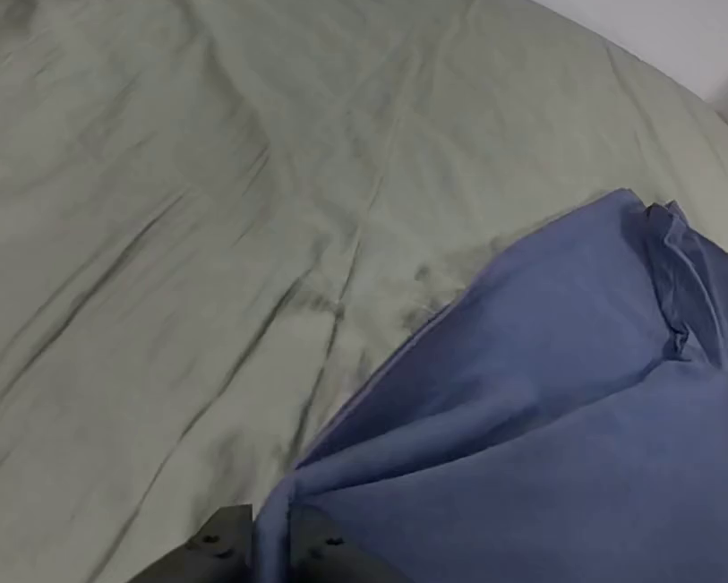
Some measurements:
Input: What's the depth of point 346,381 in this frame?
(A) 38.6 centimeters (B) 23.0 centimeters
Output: B
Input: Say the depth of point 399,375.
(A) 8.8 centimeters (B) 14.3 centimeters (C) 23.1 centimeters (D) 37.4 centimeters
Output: C
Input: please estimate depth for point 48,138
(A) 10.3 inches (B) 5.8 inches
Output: A
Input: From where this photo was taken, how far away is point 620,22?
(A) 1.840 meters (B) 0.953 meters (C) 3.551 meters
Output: B
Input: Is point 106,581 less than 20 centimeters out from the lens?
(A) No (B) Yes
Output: B
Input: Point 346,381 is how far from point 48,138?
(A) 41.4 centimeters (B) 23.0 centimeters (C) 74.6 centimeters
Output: B
